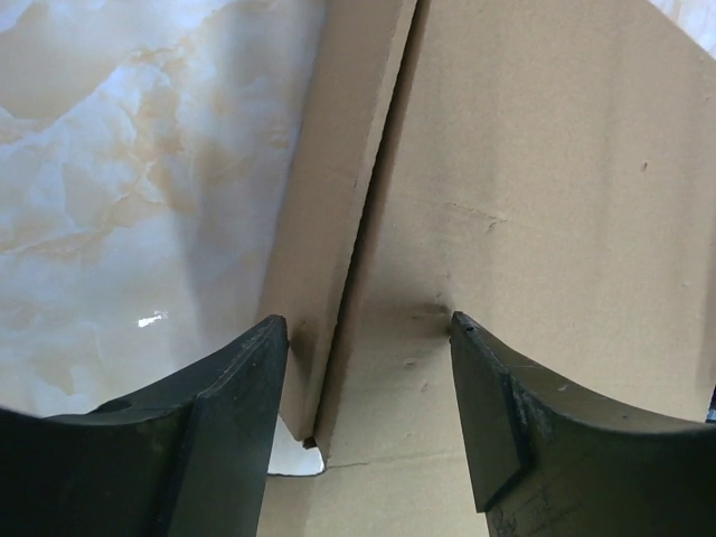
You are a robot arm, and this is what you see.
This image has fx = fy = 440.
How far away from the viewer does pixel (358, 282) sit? ~13.4 centimetres
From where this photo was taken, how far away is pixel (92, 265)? ~15.1 centimetres
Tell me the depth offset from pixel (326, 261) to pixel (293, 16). ~2.3 centimetres
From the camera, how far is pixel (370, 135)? ~12.8 centimetres
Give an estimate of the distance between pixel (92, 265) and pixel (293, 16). ~11.6 centimetres
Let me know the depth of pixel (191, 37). ~14.7 centimetres
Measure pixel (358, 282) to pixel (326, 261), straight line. ~1.3 centimetres
